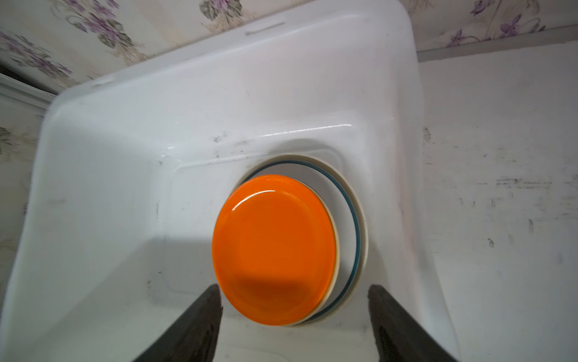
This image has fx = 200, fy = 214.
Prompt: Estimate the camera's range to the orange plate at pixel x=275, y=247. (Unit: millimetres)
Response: Approximately 236 mm

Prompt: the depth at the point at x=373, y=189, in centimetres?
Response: Approximately 26.3 cm

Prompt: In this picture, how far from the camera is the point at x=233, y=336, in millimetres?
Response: Approximately 289 mm

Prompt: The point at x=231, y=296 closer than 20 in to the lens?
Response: Yes

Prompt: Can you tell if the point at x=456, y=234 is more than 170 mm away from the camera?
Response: Yes

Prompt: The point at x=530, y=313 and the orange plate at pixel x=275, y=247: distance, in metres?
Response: Approximately 0.262 m

